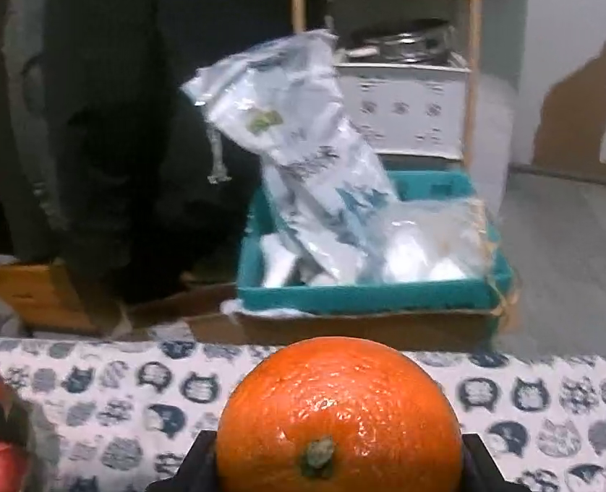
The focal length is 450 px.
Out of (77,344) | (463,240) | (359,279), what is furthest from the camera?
(359,279)

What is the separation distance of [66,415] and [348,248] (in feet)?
1.330

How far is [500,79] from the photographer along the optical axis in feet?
3.081

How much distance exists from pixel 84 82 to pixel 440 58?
0.596m

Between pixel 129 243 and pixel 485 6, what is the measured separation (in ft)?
2.876

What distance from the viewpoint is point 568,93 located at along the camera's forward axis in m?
1.330

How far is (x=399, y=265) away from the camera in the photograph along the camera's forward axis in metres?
0.557

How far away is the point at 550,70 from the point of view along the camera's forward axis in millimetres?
1301

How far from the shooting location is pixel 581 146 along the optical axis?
4.680 feet

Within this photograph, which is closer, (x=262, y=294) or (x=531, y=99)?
(x=262, y=294)

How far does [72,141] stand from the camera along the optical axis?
545 millimetres

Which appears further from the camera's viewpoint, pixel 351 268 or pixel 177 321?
pixel 177 321

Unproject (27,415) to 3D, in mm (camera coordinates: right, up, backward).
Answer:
(-260, -142, -335)

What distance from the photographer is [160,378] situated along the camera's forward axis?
1.308 ft

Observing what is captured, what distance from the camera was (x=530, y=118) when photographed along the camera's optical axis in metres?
1.422

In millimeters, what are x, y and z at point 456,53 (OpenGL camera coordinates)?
(279, 380, -762)

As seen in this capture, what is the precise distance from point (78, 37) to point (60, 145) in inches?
6.05

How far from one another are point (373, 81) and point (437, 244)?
0.304 meters

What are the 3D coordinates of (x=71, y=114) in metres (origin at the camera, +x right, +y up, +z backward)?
(-0.310, 0.189, -0.528)

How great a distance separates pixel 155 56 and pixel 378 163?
36.9 cm

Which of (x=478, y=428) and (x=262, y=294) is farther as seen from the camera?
(x=262, y=294)

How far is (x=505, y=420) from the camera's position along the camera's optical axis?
0.337m

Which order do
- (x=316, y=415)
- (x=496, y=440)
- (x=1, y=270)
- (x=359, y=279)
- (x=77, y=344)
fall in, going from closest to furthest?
1. (x=316, y=415)
2. (x=496, y=440)
3. (x=77, y=344)
4. (x=359, y=279)
5. (x=1, y=270)
